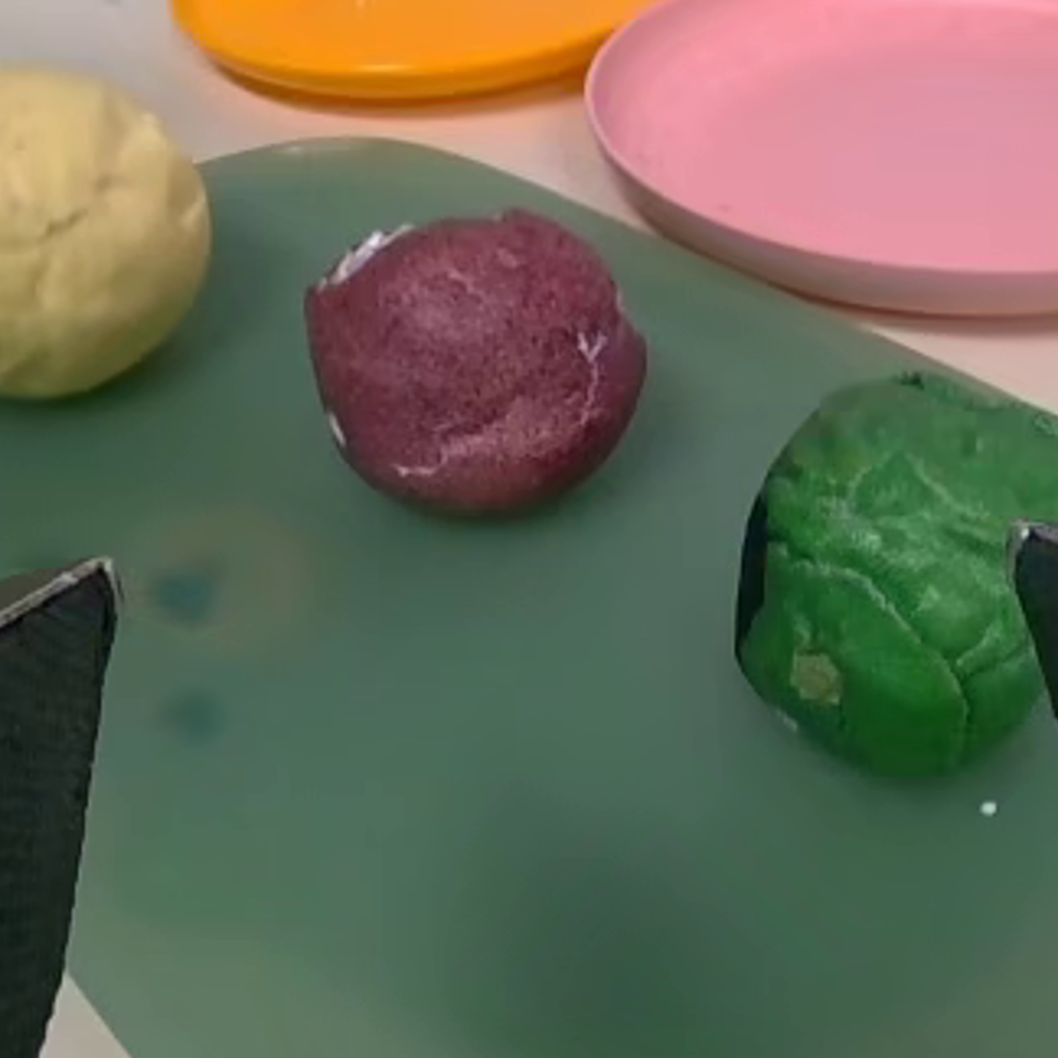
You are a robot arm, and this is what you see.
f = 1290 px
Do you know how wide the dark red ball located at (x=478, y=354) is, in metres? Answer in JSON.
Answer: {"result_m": 0.059}
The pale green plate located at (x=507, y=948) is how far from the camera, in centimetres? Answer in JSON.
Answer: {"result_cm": 19.0}
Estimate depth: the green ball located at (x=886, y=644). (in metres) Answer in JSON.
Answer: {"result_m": 0.176}
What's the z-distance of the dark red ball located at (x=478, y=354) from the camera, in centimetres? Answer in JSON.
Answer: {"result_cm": 22.7}
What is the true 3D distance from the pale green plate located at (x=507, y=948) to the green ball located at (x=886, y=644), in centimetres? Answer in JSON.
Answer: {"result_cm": 7.0}
